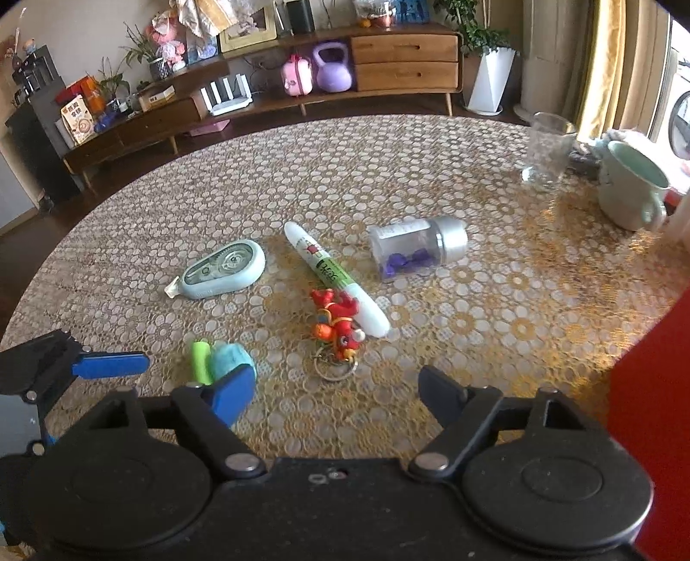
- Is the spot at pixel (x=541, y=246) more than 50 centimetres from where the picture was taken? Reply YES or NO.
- NO.
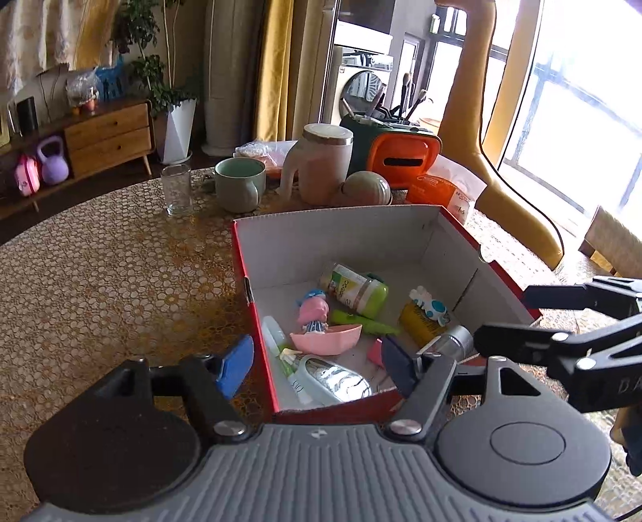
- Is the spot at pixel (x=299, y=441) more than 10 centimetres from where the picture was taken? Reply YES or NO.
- NO.
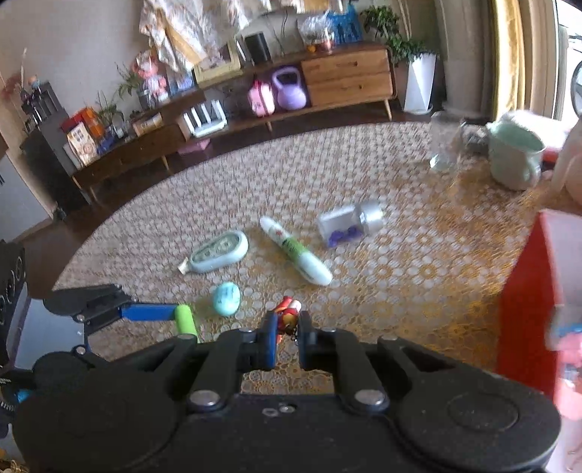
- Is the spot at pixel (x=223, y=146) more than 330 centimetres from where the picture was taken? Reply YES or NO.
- NO.
